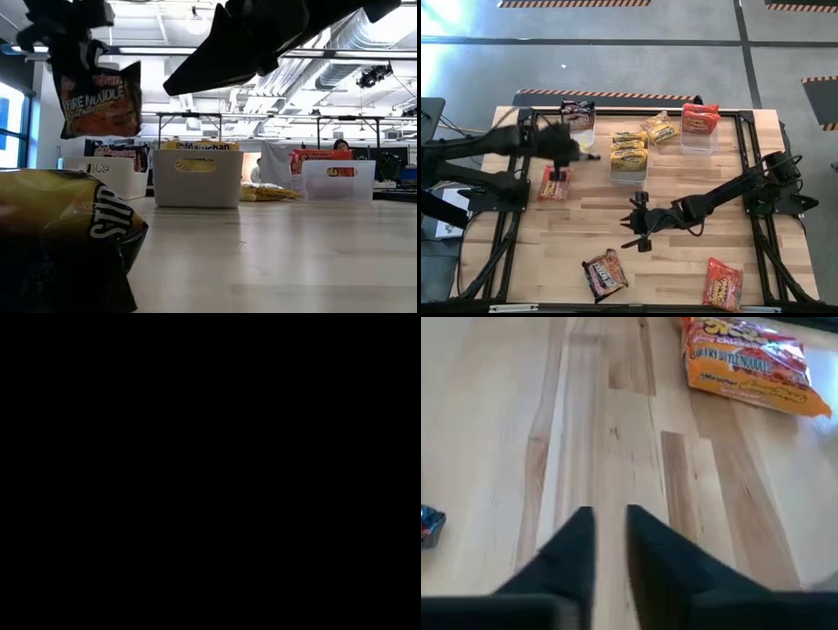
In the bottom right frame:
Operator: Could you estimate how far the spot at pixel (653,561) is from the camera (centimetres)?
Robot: Around 7.8 centimetres.
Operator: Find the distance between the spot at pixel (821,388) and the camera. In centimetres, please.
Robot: Around 41.4 centimetres.
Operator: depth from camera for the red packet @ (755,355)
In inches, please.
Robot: Around 13.2 inches.
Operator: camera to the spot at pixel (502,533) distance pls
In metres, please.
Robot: Around 0.218 metres.
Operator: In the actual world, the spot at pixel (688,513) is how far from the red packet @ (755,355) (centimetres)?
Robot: Around 16.3 centimetres.
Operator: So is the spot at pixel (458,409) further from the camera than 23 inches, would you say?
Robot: No.
